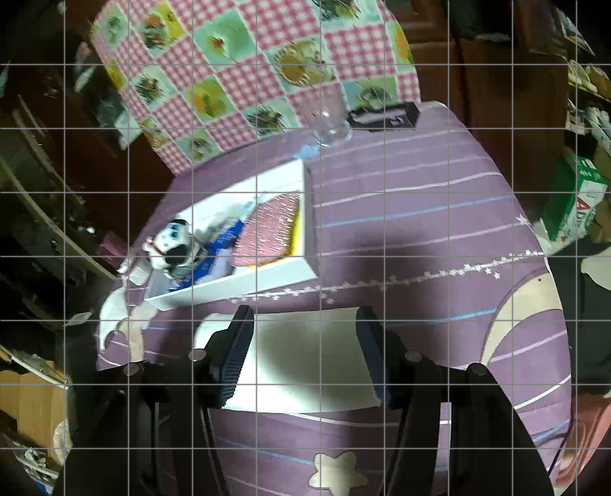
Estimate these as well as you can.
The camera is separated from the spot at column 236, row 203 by 402 millimeters.
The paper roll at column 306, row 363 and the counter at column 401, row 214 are 193 millimeters apart.
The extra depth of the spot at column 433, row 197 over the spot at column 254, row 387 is 91 millimeters.
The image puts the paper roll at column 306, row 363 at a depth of 153 millimeters.
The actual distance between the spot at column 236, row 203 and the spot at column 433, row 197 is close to 318 millimeters.
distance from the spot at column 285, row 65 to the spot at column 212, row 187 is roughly 330 millimeters
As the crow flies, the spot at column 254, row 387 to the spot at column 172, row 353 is 183 millimeters.
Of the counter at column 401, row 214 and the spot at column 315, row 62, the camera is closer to the counter at column 401, row 214.
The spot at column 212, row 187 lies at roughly 523 millimeters from the camera.
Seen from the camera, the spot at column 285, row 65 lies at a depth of 368 millimeters.
